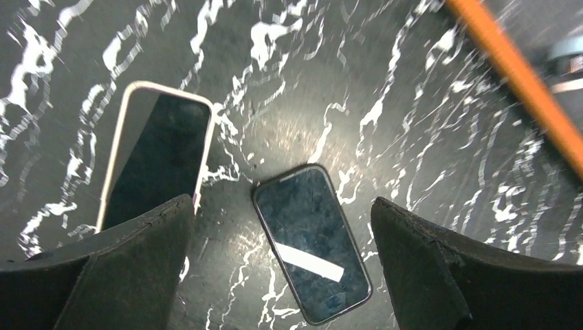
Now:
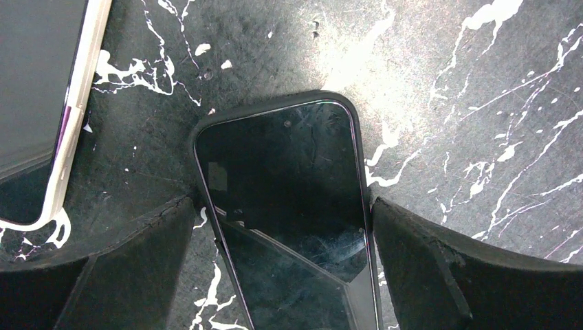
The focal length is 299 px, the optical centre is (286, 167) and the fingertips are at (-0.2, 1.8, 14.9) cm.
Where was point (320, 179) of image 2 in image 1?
[317, 205]
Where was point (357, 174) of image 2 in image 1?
[334, 199]
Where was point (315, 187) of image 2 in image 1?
[316, 208]
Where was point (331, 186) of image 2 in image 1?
[323, 206]
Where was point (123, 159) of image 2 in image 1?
[216, 217]
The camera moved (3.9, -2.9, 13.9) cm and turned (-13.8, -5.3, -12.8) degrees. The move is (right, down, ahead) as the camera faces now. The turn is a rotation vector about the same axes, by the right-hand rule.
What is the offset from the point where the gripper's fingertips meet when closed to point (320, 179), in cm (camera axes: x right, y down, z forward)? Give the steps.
In image 1: (317, 205)
Lens distortion: small
Without the rotation = (317, 205) rotated by (13.8, 5.3, 12.8) degrees = (344, 142)
Parallax in y = 142 - 179 = -37 px
Pixels from centre = 142 - 167 = -25 px
Depth = (focal length * move down - pixels from centre * move ahead) / parallax = (299 * (-2.9) - (-25) * 13.9) / (-37) = (-867.1 - (-347.5)) / (-37) = -519.6 / (-37) = 14.0 cm
Right of the camera = (x - centre x) * depth / focal length = (320 - 286) * 14.0 / 299 = 1.6 cm
Down from the camera = (y - centre y) * depth / focal length = (179 - 167) * 14.0 / 299 = 0.6 cm
From the fingertips = (right, down, depth) - fingertips = (1.6, 0.6, 14.0) - (-0.2, 1.8, 14.9) = (1.8, -1.2, -0.9) cm
Between the fingers? maybe
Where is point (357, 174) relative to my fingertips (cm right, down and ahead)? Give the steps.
In image 1: (334, 199)
Lens distortion: small
Without the rotation = (334, 199) rotated by (13.8, 5.3, 12.8) degrees = (362, 140)
Parallax in y = 140 - 174 = -34 px
Pixels from centre = 140 - 167 = -27 px
Depth = (focal length * move down - pixels from centre * move ahead) / parallax = (299 * (-2.9) - (-27) * 13.9) / (-34) = (-867.1 - (-375.3)) / (-34) = -491.8 / (-34) = 14.5 cm
Right of the camera = (x - centre x) * depth / focal length = (357 - 286) * 14.5 / 299 = 3.4 cm
Down from the camera = (y - centre y) * depth / focal length = (174 - 167) * 14.5 / 299 = 0.3 cm
From the fingertips = (right, down, depth) - fingertips = (3.4, 0.3, 14.5) - (-0.2, 1.8, 14.9) = (3.6, -1.5, -0.4) cm
Between the fingers? maybe
